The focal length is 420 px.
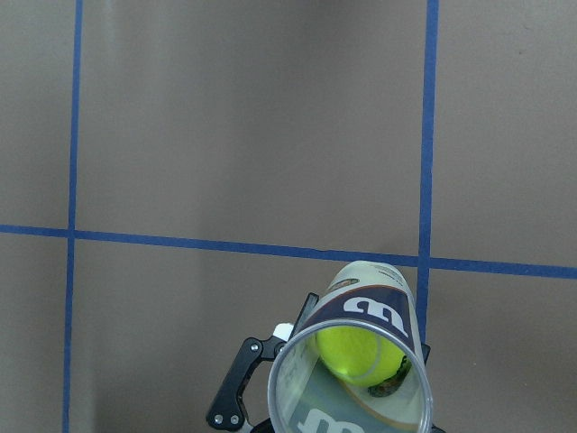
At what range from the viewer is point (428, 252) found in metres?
0.381

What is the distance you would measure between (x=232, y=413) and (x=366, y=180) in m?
0.234

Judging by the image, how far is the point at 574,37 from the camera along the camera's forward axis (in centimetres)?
34.6

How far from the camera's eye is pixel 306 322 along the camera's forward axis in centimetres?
20.6

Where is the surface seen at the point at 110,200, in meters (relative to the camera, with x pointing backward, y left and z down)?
(-0.478, 0.205, -0.016)

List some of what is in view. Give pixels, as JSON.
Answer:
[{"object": "tennis ball", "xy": [361, 354]}]

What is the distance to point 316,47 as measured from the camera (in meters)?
0.407

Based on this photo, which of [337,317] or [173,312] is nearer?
[337,317]

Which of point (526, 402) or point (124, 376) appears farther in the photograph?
point (124, 376)

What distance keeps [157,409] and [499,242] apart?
396 millimetres

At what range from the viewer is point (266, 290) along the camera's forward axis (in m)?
0.425

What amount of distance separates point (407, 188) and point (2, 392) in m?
0.558

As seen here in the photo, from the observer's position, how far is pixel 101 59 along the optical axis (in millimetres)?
478

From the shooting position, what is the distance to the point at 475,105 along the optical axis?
368mm

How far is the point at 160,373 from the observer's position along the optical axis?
462 millimetres

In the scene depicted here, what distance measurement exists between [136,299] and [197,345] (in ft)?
0.291

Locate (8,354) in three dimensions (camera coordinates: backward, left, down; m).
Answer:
(-0.524, 0.355, 0.176)

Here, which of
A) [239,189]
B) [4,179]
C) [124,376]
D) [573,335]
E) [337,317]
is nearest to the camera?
[337,317]
